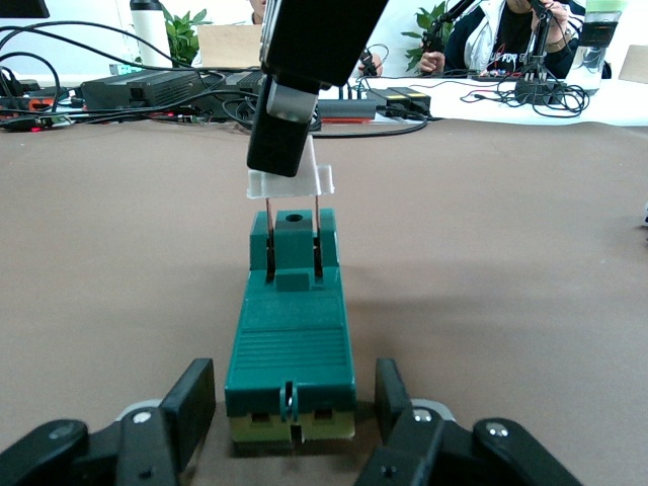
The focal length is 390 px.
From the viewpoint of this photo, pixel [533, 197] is 34.2cm away.
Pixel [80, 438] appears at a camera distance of 10.1cm.
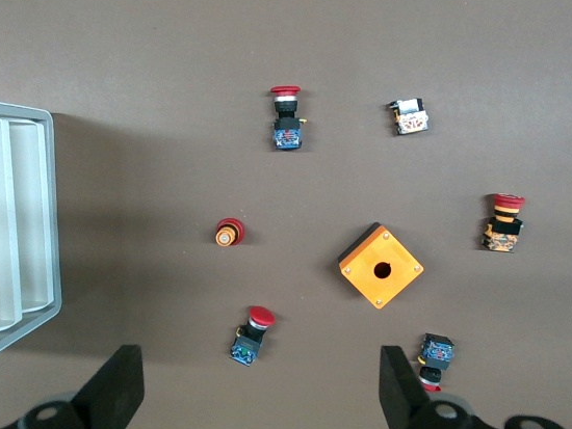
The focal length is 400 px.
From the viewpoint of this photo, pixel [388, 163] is 53.7cm away.
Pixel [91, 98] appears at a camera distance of 54.1cm.
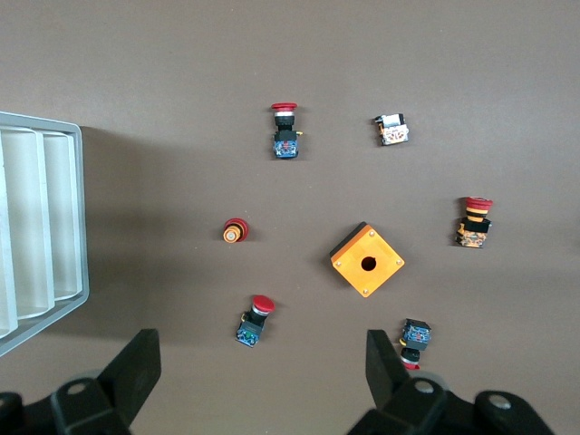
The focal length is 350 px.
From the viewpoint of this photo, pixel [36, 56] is 51.9cm away.
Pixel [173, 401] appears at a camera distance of 61.6cm.
